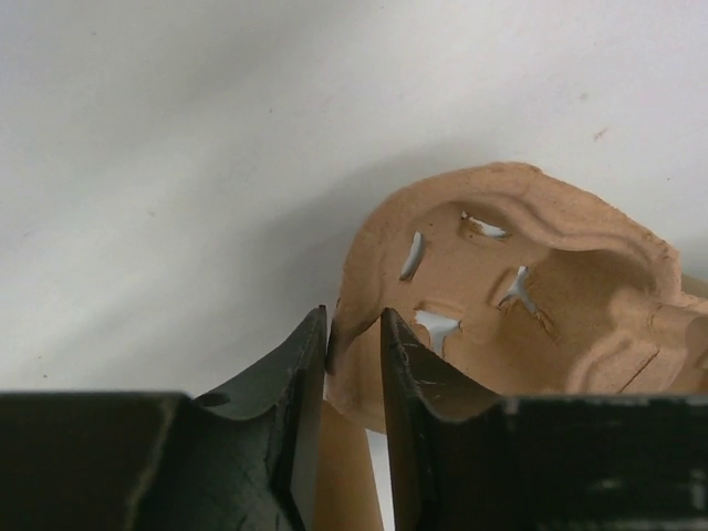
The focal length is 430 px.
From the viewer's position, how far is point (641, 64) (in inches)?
5.36

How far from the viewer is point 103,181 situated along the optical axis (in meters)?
0.154

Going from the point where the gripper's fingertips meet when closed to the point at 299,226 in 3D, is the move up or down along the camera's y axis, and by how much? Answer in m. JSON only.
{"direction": "up", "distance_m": 0.034}

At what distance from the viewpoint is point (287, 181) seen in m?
0.154

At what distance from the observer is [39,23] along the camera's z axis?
0.128 metres

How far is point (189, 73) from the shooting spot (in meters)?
0.136

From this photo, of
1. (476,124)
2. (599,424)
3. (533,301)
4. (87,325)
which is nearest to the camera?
(599,424)

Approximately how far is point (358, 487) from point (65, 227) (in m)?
0.148

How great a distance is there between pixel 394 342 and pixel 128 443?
84 mm

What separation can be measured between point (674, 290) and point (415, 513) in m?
0.108

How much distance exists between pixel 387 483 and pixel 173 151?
8.10 inches

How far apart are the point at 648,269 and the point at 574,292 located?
2.8cm

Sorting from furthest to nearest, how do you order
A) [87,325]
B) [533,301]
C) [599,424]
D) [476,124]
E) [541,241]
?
1. [87,325]
2. [533,301]
3. [476,124]
4. [541,241]
5. [599,424]

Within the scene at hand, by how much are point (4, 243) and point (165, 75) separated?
0.096 m

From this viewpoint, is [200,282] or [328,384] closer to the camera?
[328,384]

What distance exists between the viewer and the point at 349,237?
6.54 inches

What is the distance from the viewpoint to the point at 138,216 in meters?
0.160

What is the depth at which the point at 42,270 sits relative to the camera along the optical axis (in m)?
0.172

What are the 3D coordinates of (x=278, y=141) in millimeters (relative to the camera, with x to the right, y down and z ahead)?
(-27, -44, 147)

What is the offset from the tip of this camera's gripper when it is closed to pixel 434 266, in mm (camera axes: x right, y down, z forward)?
(32, -19, 20)

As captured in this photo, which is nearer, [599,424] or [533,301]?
[599,424]

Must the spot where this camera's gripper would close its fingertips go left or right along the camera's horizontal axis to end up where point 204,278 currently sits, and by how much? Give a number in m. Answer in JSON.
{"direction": "left", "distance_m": 0.060}

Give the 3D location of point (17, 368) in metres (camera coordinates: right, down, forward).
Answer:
(-0.159, 0.047, 0.199)

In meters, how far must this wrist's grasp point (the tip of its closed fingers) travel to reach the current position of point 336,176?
0.051

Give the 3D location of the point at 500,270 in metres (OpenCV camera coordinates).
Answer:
(0.056, 0.001, 0.171)

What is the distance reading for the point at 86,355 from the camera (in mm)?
195

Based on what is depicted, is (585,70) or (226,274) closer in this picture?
(585,70)
